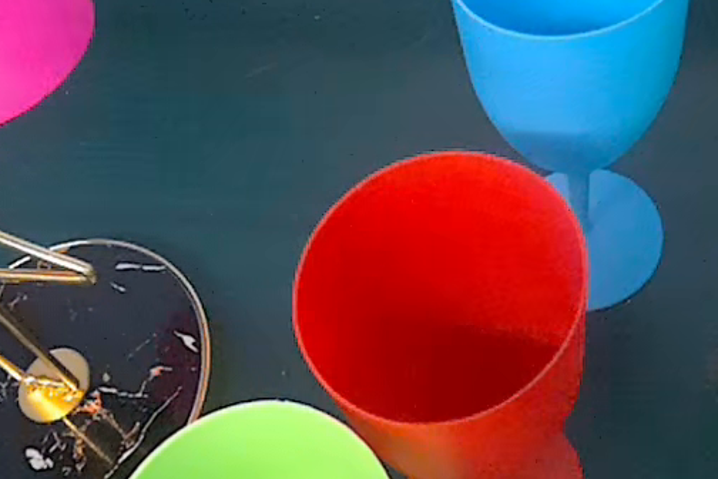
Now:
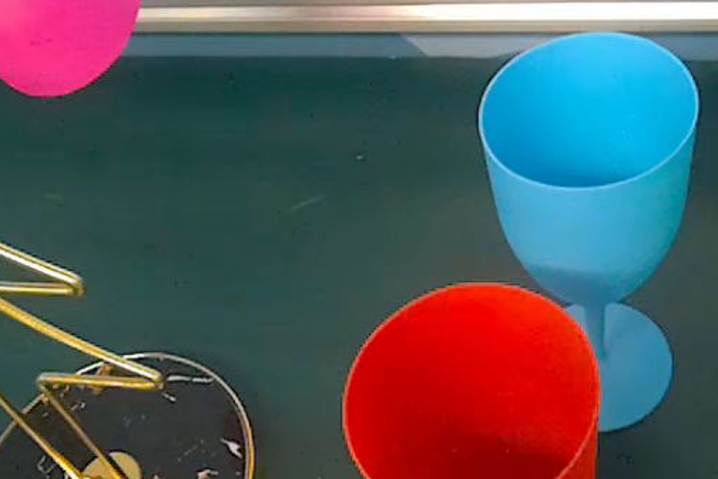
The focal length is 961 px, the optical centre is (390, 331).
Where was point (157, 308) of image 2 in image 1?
[104, 190]
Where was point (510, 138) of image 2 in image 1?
out of view
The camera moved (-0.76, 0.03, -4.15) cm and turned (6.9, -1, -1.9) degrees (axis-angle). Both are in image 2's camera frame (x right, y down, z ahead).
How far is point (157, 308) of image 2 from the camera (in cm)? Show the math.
Same point in image 1: (104, 190)
Lens distortion: small, but non-square pixels can throw off triangulation
Estimated depth ~ 58.1 cm
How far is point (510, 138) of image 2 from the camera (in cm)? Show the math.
Same point in image 1: out of view, so can't triangulate
Estimated depth ~ 40.5 cm
